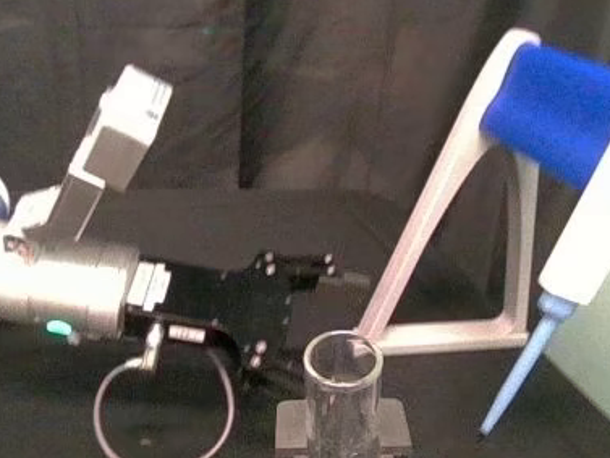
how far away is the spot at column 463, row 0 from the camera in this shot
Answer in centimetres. 79.2 cm
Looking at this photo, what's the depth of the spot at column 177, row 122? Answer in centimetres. 78.0 cm
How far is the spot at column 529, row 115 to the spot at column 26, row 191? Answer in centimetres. 61.3 cm
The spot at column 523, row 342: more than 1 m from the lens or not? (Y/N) N
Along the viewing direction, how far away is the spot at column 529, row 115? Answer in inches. 17.0 in
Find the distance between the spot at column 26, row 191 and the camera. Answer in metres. 0.785 m
